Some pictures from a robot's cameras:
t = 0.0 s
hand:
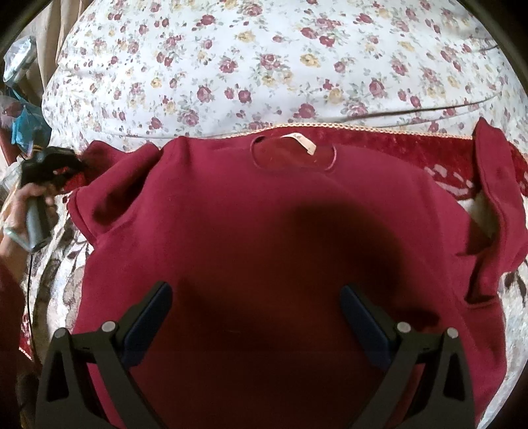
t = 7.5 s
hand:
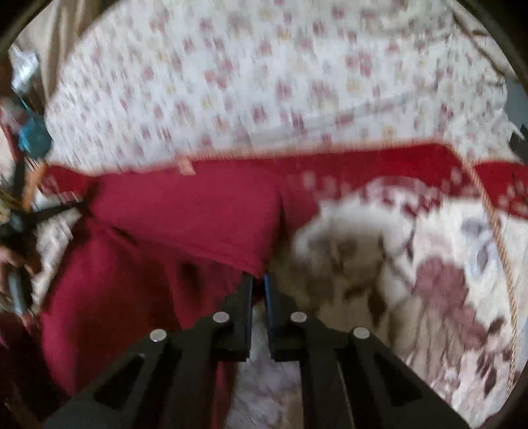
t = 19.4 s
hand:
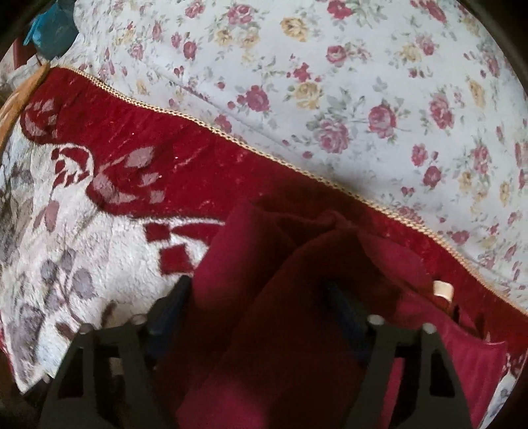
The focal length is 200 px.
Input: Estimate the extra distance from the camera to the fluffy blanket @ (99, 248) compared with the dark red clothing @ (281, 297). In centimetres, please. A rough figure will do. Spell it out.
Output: Three centimetres
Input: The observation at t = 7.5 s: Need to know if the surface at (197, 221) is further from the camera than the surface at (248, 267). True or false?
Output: True
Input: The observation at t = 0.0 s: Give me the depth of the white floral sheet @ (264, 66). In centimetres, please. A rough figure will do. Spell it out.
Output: Twenty-two centimetres
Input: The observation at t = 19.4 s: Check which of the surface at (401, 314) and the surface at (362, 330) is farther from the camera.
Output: The surface at (401, 314)
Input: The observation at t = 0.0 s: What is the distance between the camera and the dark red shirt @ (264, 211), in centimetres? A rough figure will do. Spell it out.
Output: Fifteen centimetres
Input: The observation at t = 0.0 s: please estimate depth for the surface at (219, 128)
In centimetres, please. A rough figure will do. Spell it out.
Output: Twenty-nine centimetres
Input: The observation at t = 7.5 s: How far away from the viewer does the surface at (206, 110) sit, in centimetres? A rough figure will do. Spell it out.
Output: Thirty-two centimetres
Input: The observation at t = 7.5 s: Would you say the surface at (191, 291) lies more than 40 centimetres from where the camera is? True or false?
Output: False
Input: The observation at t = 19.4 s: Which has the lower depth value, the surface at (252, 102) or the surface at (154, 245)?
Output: The surface at (154, 245)
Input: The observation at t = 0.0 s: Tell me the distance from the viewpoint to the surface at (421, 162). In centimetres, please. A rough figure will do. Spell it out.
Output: Nineteen centimetres
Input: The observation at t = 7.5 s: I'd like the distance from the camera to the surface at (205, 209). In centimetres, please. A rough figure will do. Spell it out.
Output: Nineteen centimetres
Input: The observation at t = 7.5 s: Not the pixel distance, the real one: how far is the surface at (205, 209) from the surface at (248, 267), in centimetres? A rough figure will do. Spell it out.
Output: Eight centimetres
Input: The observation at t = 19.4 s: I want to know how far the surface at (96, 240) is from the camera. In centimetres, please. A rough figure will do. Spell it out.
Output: Thirteen centimetres
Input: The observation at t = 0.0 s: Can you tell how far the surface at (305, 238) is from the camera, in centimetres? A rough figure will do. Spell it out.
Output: Thirteen centimetres
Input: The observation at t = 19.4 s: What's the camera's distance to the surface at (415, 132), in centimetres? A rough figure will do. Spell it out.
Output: Eleven centimetres
